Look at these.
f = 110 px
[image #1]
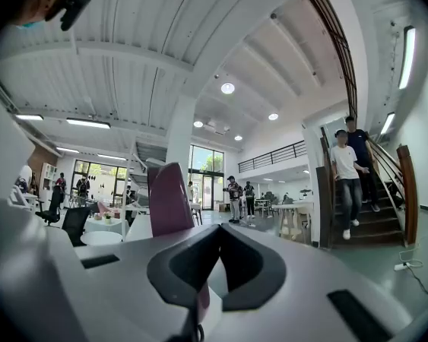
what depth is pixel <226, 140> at Its depth is about 7.90 m.
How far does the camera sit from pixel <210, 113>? It's roughly 6.07 m from the lens.
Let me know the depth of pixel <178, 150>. 1.39 m.
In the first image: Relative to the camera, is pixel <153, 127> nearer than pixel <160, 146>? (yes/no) No
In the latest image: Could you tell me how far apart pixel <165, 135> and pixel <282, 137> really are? 6.25 m or so.
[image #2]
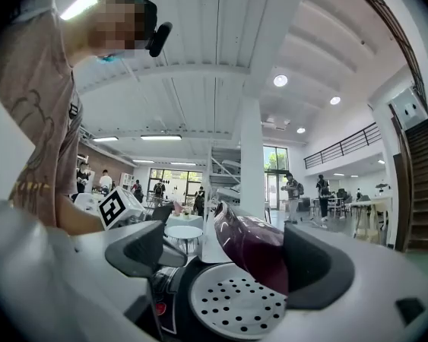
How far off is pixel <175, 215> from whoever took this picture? Approximately 2.39 m.
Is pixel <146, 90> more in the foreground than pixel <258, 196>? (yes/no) No
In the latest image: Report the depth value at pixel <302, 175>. That's 6.29 m.
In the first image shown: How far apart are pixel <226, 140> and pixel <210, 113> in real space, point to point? I get 2.40 m.
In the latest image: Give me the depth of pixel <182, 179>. About 6.22 m from the camera.
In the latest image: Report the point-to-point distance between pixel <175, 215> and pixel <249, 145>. Best guess: 2.07 m.
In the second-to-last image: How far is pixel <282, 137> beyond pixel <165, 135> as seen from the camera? Pixel <282, 137> sits 3.00 m further back.
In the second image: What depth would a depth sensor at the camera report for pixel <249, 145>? Maybe 1.45 m.
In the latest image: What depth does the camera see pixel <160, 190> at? That's 5.51 m.
